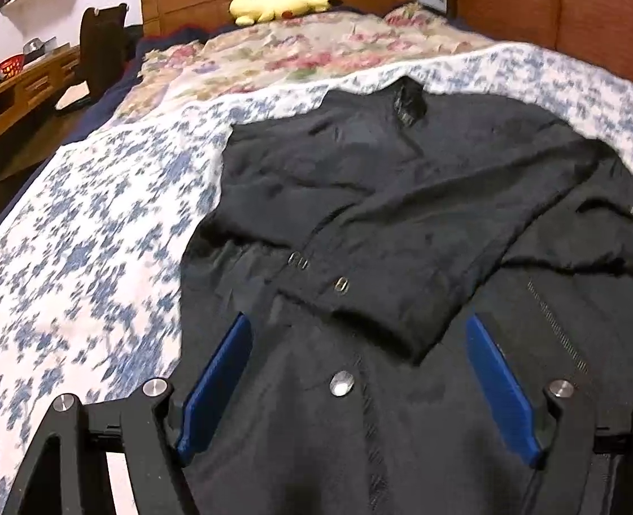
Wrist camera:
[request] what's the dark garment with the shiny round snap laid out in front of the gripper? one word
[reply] Jacket
[request] distance point (238, 432) and the yellow plush toy at (276, 2)
[reply] Best guess: 1563 millimeters.
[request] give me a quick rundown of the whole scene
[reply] A black jacket is spread out on a bed covered with a blue-and-white floral sheet, with two blue-padded gripper fingers in front of it. Further back there's a pinkish floral cloth and a yellow plush item near the wooden headboard. Some wooden furniture is off to the left.
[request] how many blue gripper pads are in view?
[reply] There are two blue gripper pads in view.
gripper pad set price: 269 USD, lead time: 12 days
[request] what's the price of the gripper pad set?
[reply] The gripper pad set costs 269 USD.
[request] Report the depth difference of the floral blanket at (309, 48) with respect to point (104, 319).
[reply] About 697 millimeters further away.
[request] Estimate the distance between the camera and the yellow plush toy at (276, 2).
[reply] 1196 millimeters or so.
[request] Give the depth of the large black jacket at (411, 211) relative to the camera.
[reply] About 273 millimeters from the camera.
